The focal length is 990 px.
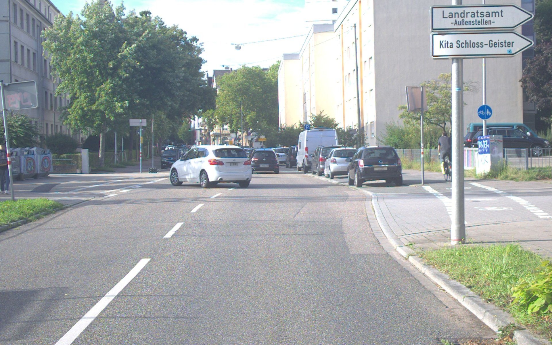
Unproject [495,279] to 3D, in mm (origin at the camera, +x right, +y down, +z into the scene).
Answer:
(2322, 1151, 10315)

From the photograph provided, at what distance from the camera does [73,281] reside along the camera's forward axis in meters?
11.5

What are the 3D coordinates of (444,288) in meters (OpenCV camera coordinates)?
(1.88, 1.31, 10.84)

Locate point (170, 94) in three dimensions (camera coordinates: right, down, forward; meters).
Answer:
(-6.70, -4.76, 63.60)

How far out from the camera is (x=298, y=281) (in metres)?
11.3

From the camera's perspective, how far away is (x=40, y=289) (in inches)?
434

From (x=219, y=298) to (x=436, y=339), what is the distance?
2688 millimetres

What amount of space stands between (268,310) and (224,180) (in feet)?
85.2

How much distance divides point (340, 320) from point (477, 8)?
20.6 feet

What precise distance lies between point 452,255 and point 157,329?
5.26 m

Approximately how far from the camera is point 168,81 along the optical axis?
211 feet

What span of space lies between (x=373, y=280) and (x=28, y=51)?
7125 centimetres

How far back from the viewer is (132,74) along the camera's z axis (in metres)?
62.0

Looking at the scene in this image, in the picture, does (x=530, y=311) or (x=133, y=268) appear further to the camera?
(x=133, y=268)

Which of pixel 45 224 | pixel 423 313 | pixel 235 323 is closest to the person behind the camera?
pixel 235 323

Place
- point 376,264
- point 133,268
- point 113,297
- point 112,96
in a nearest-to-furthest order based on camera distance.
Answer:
point 113,297
point 133,268
point 376,264
point 112,96

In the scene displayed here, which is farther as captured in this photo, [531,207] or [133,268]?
[531,207]

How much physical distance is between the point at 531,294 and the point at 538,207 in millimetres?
13656

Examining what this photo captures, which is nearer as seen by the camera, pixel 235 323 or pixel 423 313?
pixel 235 323

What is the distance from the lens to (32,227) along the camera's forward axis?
66.0 feet

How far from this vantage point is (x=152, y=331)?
8151 mm

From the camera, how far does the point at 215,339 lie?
314 inches

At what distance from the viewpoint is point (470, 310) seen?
31.2ft
